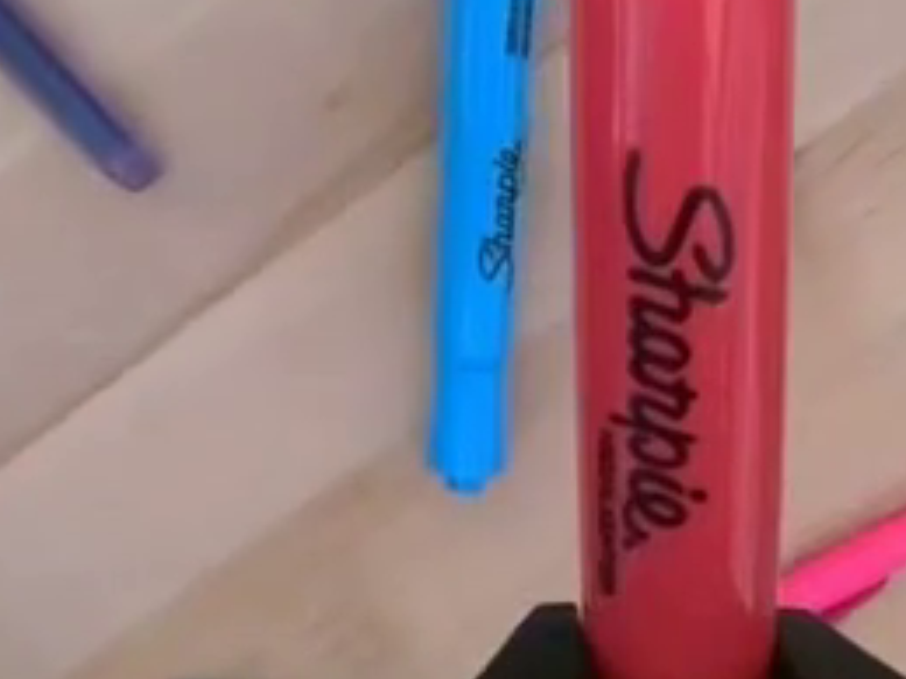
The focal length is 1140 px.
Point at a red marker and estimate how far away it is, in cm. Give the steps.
Pixel: (683, 8)
Endpoints: (582, 430), (778, 430)
Size in pixels = 778 - 582 = 196 px
True size ≈ 1.5 cm
Distance from the camera = focal length * true size / size in pixels = 1140 * 1.5 / 196 = 8.7 cm
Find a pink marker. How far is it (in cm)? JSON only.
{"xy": [837, 579], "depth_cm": 27.6}
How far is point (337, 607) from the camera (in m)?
0.268
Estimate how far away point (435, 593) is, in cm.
27.0
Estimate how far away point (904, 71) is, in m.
0.240
